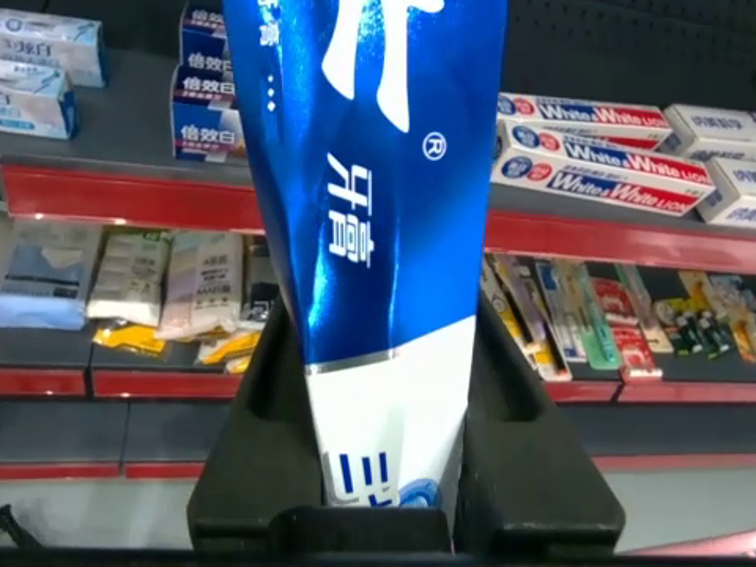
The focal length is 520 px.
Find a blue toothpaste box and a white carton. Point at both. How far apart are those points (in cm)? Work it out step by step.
Blue toothpaste box: pixel (205, 111), depth ≈ 37.1 cm
White carton: pixel (552, 163), depth ≈ 45.3 cm
Difference across the image ≈ 28.7 cm
Depth difference = 45.3 − 37.1 = 8.2 cm
Total distance = √(difference across the image² + depth difference²) = √(28.7² + 8.2²) = 29.8 cm
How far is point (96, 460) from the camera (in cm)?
104.6
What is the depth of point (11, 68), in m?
0.372
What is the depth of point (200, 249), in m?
0.791
